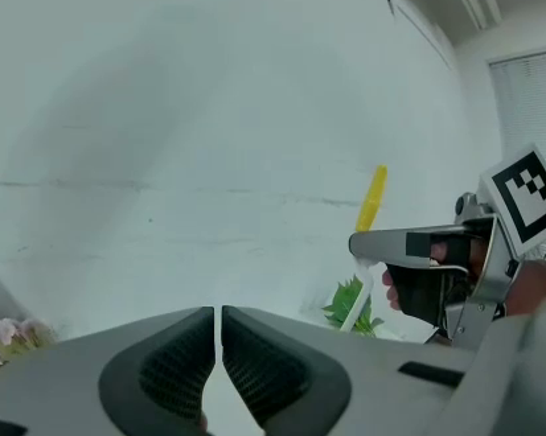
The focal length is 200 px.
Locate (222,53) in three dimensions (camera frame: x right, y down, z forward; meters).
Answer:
(-0.091, -0.369, 0.358)

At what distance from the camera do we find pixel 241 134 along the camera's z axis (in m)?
0.41

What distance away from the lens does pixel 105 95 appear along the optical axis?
25.3 centimetres

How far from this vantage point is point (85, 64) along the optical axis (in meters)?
0.21

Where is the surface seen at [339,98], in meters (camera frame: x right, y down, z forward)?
(0.206, -0.341, 0.539)

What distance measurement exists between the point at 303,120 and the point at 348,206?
0.910ft

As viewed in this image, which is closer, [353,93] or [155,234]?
[155,234]

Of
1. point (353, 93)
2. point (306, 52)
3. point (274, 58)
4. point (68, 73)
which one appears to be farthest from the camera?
point (353, 93)

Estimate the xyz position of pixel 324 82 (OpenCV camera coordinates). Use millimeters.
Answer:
(161, -373, 507)

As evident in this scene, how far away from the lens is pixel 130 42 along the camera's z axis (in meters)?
0.25

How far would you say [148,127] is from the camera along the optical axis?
12.18 inches

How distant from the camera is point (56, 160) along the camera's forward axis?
0.22m

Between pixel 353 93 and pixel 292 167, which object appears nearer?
pixel 292 167

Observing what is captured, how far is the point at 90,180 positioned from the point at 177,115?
0.708 ft

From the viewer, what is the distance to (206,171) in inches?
15.02

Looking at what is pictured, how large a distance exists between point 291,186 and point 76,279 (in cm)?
52.8

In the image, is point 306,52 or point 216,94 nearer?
point 216,94

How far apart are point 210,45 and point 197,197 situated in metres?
0.35

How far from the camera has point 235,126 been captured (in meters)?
0.40

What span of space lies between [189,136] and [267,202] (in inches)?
8.84

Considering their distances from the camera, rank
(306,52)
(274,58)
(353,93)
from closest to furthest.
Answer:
(274,58) → (306,52) → (353,93)

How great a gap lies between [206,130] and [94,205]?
27.3 centimetres

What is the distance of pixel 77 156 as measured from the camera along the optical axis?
0.806ft
